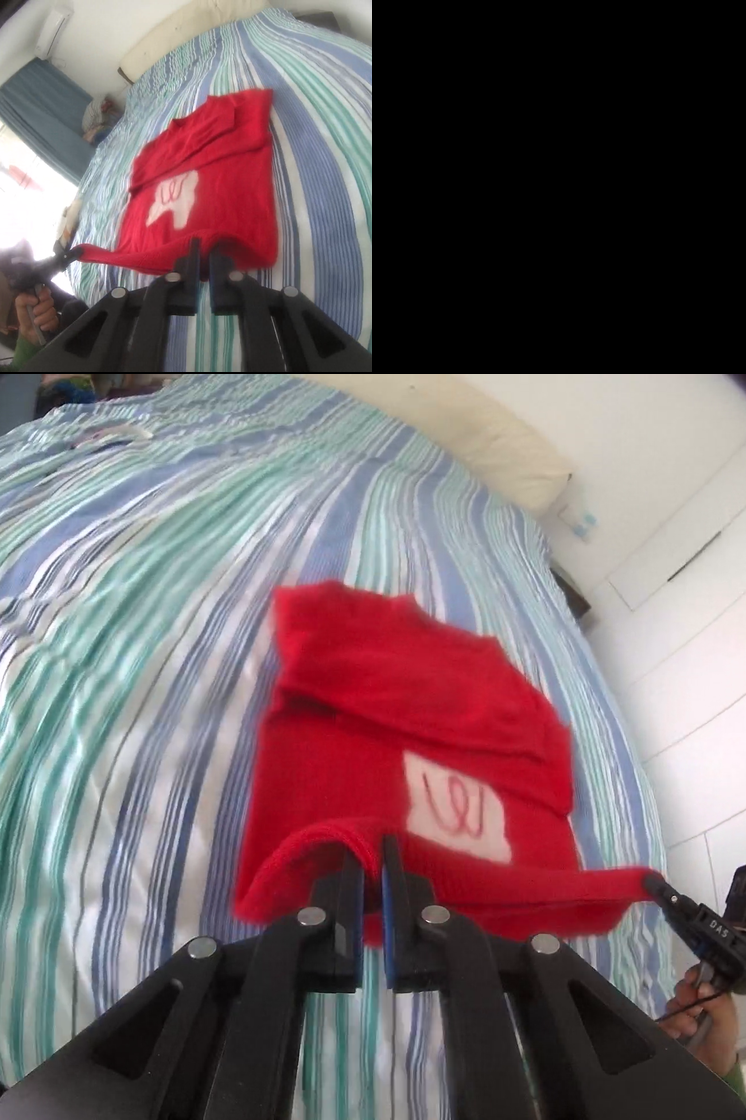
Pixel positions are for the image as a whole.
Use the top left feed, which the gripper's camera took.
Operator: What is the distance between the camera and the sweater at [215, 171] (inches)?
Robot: 10.7 inches.
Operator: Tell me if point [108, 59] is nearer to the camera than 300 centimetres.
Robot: Yes.
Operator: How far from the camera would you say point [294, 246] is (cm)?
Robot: 14.5 centimetres.
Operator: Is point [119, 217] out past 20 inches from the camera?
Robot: No.
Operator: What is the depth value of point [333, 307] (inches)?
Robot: 3.3 inches.
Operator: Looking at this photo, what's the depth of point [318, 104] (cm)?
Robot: 20.0 centimetres.
